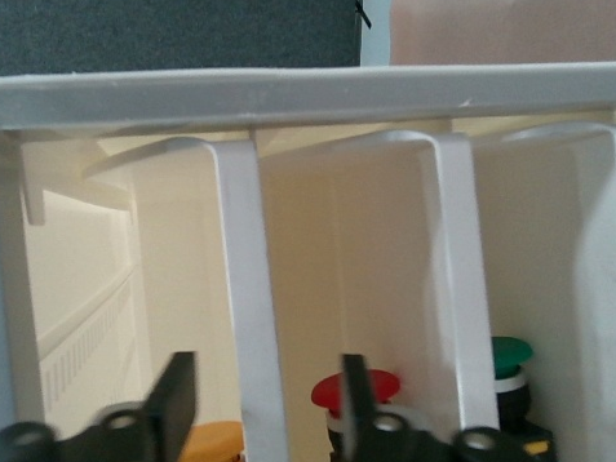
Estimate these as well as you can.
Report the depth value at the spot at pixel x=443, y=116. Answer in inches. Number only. 5.9
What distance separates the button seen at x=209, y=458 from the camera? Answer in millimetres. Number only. 178
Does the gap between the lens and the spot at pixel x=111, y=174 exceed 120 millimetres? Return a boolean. true
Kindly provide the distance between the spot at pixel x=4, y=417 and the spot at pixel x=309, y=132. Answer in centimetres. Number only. 10.9
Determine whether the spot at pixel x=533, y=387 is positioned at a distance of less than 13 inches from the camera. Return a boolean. true
